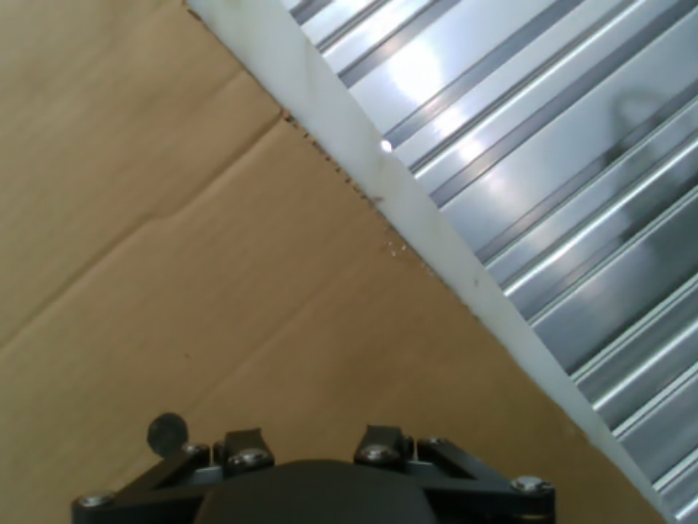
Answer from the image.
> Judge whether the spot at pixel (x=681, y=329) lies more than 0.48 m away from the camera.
No.
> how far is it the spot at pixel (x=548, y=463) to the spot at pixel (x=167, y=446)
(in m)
~0.201 m.
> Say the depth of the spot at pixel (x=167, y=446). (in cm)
~33.3 cm.
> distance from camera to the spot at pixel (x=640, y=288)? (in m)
~0.368 m.
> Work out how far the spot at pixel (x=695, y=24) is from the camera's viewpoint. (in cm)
~36.6 cm.
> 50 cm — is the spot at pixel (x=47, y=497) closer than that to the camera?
Yes.
